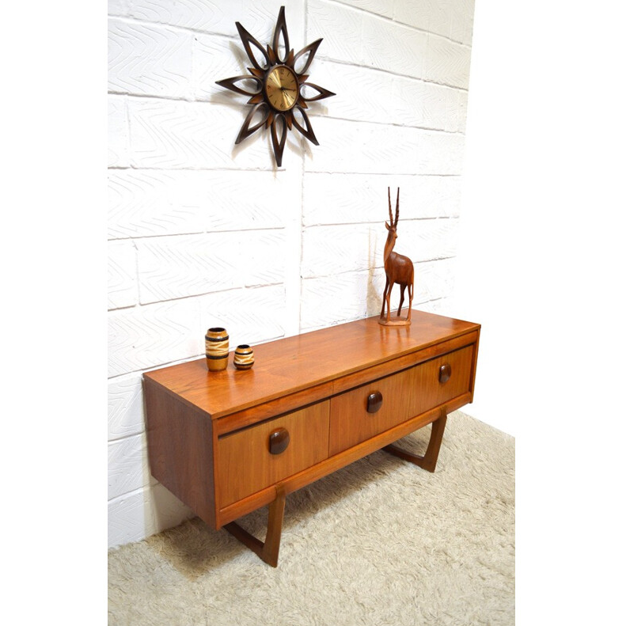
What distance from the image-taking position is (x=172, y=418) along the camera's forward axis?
1597 mm

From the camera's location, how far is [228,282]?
1858 mm

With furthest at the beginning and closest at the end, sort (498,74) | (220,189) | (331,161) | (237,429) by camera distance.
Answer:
1. (498,74)
2. (331,161)
3. (220,189)
4. (237,429)

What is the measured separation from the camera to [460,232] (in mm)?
2805

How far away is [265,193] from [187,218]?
31 centimetres

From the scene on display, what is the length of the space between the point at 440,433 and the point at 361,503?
0.46 metres

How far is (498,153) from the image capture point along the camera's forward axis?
2600mm

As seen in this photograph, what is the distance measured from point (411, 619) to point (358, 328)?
1057 millimetres

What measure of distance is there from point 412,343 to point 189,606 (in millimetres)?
1112

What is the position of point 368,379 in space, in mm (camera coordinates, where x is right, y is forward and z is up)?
(183, 1821, -220)

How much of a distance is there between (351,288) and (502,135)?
106cm

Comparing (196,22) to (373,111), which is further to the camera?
(373,111)

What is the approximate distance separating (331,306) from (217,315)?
548mm

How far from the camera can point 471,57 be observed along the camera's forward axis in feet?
8.60

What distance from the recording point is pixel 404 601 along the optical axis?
1581mm

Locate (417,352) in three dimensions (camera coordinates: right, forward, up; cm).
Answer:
(38, 200, -14)

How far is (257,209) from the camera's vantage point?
1.88 m

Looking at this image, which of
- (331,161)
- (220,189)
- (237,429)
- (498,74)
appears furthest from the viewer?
(498,74)

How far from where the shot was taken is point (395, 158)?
235 cm

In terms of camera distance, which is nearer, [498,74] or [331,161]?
[331,161]

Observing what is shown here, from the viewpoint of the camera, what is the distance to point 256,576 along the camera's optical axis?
166 cm

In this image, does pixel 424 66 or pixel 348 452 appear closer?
pixel 348 452

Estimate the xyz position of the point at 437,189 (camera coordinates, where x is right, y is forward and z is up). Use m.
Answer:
(0.59, 2.61, 0.59)
